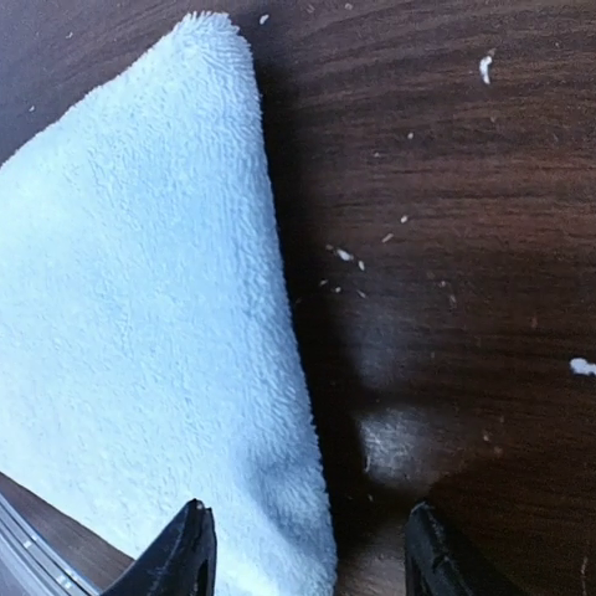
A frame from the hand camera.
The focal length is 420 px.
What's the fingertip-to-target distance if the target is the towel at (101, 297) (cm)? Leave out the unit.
9.9
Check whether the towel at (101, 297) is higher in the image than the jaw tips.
yes
